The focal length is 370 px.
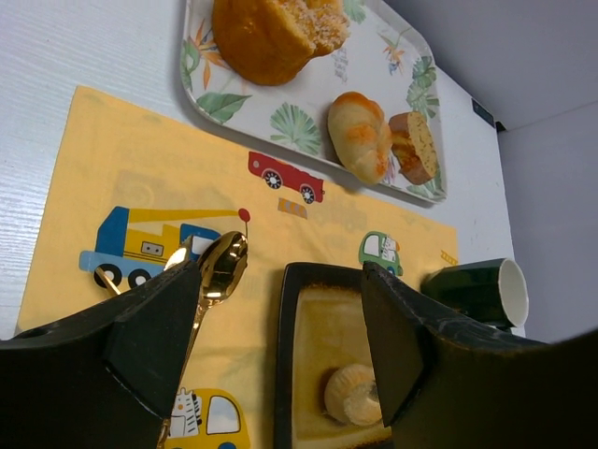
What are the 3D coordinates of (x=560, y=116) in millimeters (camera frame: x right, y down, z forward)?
(592, -246, 800)

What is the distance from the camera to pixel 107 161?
27.8 centimetres

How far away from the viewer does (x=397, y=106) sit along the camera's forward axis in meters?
0.56

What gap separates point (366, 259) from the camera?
449 millimetres

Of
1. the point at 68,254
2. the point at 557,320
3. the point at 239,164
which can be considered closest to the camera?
the point at 68,254

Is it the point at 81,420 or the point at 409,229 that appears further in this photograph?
the point at 409,229

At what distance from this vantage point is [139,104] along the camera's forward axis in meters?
0.30

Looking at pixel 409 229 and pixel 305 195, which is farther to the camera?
pixel 409 229

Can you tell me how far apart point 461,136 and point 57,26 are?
663mm

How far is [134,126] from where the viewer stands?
0.30 m

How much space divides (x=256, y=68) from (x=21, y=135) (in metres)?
0.21

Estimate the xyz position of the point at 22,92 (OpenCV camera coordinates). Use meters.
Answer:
(-0.187, -0.094, 0.252)

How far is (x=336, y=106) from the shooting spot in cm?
41.5

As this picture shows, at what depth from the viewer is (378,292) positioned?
0.12 metres

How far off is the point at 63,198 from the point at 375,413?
12.76 inches

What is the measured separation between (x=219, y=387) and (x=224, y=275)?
0.09 m

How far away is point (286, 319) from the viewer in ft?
1.07

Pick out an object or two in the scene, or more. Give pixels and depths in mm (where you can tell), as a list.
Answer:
- gold spoon (220,267): 291 mm
- ring-shaped glazed roll (259,45)
- green cup (476,293): 445 mm
